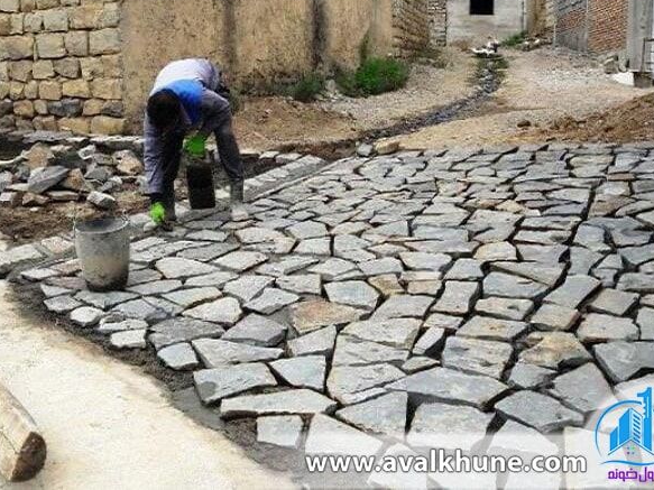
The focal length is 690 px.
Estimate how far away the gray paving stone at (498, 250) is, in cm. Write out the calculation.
Edges: (474, 253), (516, 252)
Physical size ≈ 25.3 cm
Size in the image = √((516 - 474)² + (253 - 252)²) = 42 px
Distance from the camera = focal length · physical size / size in the image = 690 · 25.3 / 42 = 415.6 cm
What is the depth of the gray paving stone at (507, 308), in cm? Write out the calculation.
Edges: (474, 306), (532, 311)
Physical size ≈ 28.1 cm
Size in the image = √((532 - 474)² + (311 - 306)²) = 58 px
Distance from the camera = focal length · physical size / size in the image = 690 · 28.1 / 58 = 334.3 cm
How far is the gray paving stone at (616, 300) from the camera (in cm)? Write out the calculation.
Edges: (593, 298), (635, 305)
Physical size ≈ 20.1 cm
Size in the image = √((635 - 593)² + (305 - 298)²) = 43 px
Distance from the camera = focal length · physical size / size in the image = 690 · 20.1 / 43 = 322.5 cm
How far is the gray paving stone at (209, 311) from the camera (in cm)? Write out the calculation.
Edges: (185, 315), (237, 299)
Physical size ≈ 28.3 cm
Size in the image = √((237 - 185)² + (315 - 299)²) = 54 px
Distance from the camera = focal length · physical size / size in the image = 690 · 28.3 / 54 = 361.6 cm
